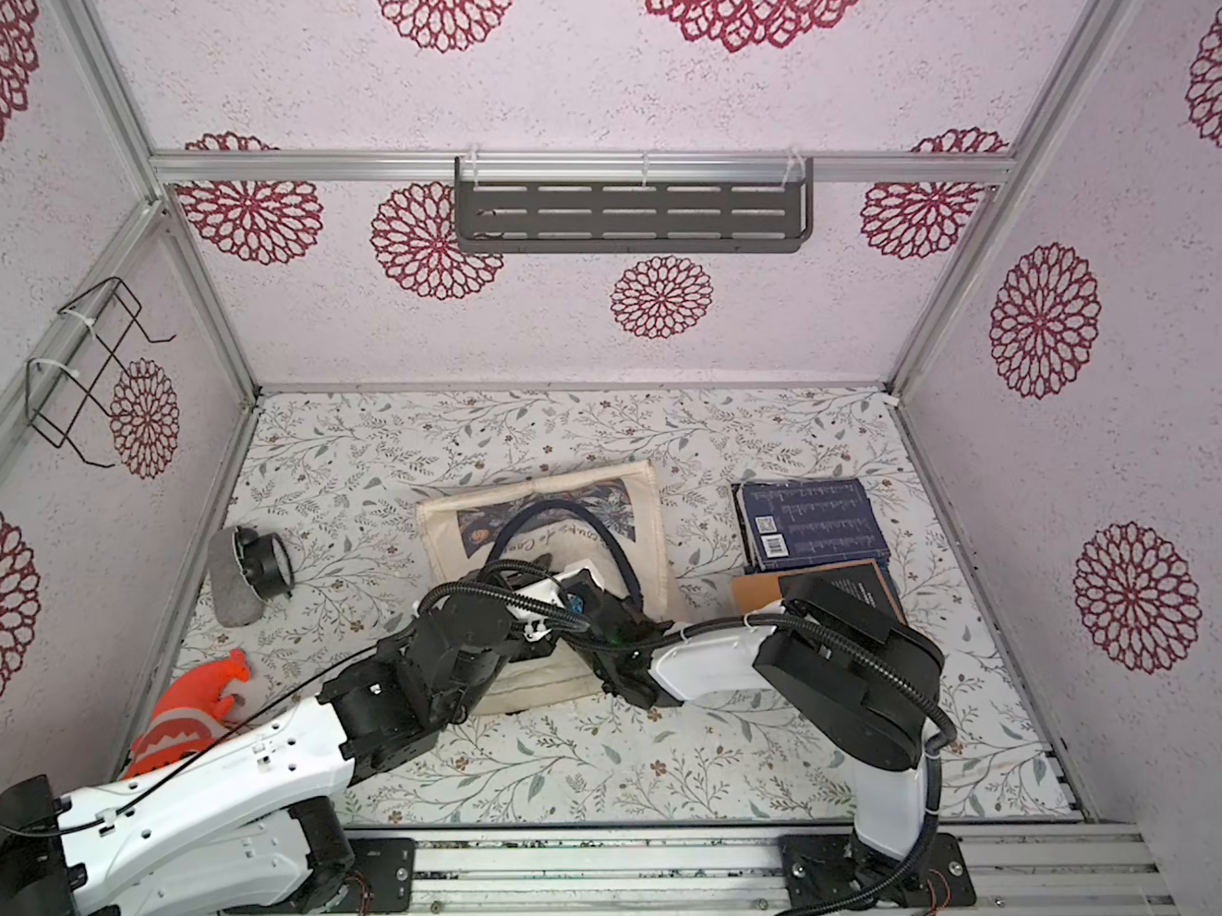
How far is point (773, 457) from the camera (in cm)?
114.6
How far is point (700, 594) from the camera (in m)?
0.980
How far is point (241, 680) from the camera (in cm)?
87.3
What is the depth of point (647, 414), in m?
1.202
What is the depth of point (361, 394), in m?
1.231
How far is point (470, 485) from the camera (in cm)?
110.3
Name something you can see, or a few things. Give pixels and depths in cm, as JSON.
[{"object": "blue book held upright", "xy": [780, 520], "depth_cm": 99.6}, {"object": "red toy figure", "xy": [193, 710], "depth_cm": 79.9}]
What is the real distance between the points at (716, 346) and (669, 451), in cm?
22.6
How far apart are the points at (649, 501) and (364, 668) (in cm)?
47.6
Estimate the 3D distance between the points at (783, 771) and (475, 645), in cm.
51.8
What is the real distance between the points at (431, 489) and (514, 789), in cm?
46.3
